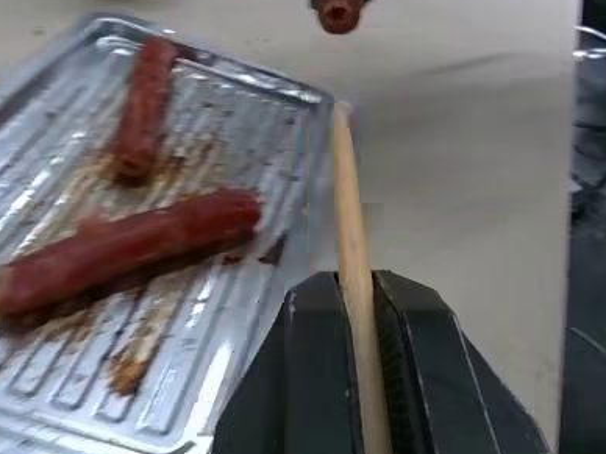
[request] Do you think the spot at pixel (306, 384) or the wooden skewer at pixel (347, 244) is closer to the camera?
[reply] The spot at pixel (306, 384) sits closer.
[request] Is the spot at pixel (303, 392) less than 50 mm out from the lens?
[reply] no
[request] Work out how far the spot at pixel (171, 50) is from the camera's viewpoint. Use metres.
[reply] About 0.305 m from the camera.
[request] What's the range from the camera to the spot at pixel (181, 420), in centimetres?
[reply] Approximately 16.9 cm.
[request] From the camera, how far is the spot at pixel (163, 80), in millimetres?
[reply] Looks like 280 mm.
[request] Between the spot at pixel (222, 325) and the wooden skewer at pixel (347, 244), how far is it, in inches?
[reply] That's roughly 3.9 in.
